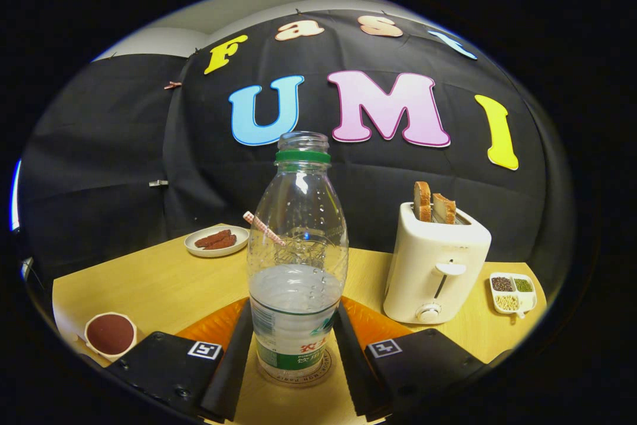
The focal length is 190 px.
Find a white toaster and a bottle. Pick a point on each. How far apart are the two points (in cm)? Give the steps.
White toaster: at (440, 249), depth ≈ 14.8 cm
Bottle: at (296, 260), depth ≈ 9.3 cm
Gap across the image ≈ 14.2 cm
Depth gap = 14.8 − 9.3 = 5.5 cm
Distance = √(gap across the image² + depth gap²) = √(14.2² + 5.5²) = 15.2 cm
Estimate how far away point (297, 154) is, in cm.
9.5
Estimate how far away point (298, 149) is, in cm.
9.5
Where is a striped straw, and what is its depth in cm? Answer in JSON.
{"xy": [262, 226], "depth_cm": 9.8}
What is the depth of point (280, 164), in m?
0.10
